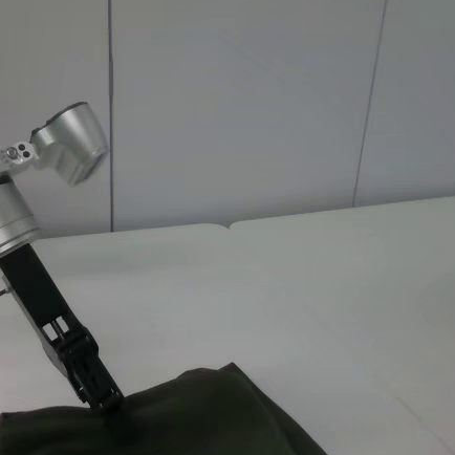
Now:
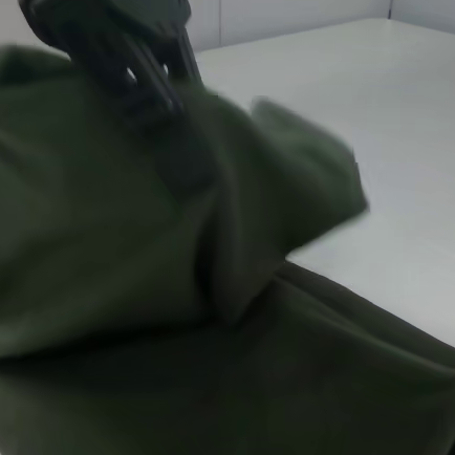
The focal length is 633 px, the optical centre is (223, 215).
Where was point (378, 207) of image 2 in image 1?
out of view
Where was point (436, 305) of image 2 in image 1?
out of view
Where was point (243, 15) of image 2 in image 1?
[383, 176]
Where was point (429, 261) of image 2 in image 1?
out of view
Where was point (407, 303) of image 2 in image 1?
out of view
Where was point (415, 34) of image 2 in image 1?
out of view
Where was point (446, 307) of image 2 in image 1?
out of view
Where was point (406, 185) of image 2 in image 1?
out of view
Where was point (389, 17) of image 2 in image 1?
out of view
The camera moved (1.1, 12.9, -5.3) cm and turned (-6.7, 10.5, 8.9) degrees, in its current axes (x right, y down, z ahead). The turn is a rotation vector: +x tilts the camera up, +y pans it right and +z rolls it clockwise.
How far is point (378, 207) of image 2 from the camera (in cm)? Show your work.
Match in image 1: out of view, so can't triangulate
Depth ≈ 55.2 cm
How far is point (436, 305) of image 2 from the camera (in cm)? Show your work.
Match in image 1: out of view, so can't triangulate
Depth ≈ 42.7 cm
